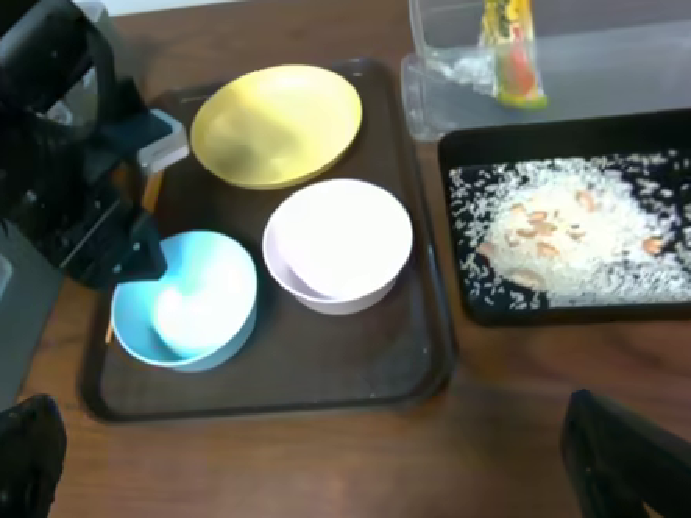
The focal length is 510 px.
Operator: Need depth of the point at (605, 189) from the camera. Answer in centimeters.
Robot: 46
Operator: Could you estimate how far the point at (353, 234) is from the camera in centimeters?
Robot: 45
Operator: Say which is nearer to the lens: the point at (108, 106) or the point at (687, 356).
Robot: point at (108, 106)
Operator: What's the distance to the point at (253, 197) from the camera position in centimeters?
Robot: 50
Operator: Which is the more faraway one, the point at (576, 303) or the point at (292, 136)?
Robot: point at (292, 136)
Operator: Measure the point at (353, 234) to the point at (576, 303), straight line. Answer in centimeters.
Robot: 19
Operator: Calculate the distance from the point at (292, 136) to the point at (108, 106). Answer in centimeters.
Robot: 24
